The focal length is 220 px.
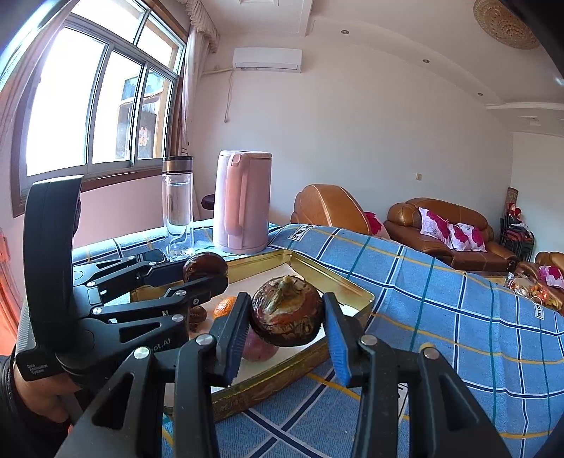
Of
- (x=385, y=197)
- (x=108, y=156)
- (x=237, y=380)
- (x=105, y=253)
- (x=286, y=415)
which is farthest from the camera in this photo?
(x=385, y=197)

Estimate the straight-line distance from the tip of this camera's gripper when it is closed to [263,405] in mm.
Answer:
126

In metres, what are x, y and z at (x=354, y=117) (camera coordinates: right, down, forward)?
(0.838, -1.498, 2.181)

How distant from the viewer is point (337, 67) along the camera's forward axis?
1934 millimetres

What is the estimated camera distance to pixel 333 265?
0.433m

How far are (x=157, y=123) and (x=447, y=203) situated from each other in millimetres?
3675

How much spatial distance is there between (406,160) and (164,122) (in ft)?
9.480

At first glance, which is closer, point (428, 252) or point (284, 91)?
point (428, 252)

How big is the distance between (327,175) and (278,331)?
254.0 centimetres

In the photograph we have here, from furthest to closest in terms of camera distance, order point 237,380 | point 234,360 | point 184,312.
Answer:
point 237,380
point 184,312
point 234,360

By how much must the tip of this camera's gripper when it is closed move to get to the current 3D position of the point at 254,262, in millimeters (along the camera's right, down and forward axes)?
(-52, -2, 237)

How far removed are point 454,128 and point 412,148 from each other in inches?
37.54

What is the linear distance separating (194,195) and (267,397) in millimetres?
2502

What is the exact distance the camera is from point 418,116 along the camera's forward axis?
6.920ft

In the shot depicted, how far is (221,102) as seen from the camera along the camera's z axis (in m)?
2.106

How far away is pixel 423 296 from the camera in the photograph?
327 mm

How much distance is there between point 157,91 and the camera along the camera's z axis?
1.511 meters

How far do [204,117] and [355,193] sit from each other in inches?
81.60

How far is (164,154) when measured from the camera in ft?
5.997

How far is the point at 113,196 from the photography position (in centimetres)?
112.4

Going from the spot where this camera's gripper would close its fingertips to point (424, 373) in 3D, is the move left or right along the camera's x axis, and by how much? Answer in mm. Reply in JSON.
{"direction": "right", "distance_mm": 47}

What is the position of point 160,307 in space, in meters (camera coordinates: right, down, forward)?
(-0.077, 0.041, 0.115)

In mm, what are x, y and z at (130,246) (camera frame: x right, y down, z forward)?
(-350, 8, 402)

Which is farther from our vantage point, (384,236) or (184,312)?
(384,236)

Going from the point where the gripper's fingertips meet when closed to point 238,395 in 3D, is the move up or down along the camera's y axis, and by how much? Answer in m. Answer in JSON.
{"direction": "down", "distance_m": 0.086}

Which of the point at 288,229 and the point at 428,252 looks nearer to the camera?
the point at 288,229

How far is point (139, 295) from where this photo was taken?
8.49 inches
